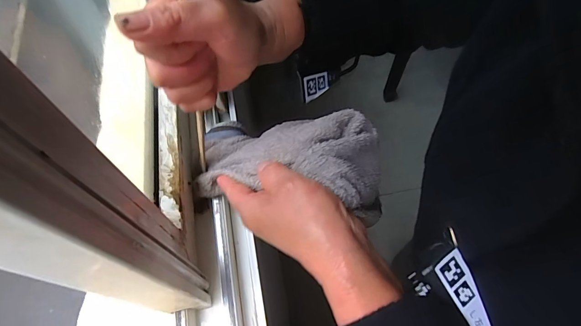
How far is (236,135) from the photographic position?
0.36 meters

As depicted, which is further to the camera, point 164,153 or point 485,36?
point 164,153

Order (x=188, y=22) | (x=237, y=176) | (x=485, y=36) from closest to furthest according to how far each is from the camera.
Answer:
(x=188, y=22) → (x=485, y=36) → (x=237, y=176)

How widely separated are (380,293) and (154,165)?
20.1 centimetres

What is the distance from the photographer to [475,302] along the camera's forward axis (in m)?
0.23

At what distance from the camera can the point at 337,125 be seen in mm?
298

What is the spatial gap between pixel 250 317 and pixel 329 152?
0.16m

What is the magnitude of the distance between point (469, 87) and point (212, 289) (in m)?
0.27

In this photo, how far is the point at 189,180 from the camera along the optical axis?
333 mm

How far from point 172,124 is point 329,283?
204mm

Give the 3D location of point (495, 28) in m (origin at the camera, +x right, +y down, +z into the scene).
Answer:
(0.137, -0.091, 0.232)

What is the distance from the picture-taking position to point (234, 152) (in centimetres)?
32.6

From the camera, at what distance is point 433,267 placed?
0.22m

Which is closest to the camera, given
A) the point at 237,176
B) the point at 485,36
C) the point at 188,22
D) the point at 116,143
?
the point at 188,22

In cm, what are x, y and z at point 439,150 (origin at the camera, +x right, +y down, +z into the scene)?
(13.2, -1.1, 30.6)

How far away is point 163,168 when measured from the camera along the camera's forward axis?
11.80 inches

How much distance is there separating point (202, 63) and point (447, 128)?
0.20m

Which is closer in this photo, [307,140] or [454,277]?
[454,277]

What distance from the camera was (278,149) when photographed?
11.17 inches

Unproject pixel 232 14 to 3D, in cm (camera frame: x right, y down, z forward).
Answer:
(-3.7, -9.5, 22.2)

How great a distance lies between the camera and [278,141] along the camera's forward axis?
289 mm

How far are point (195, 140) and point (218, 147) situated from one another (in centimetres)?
4.9
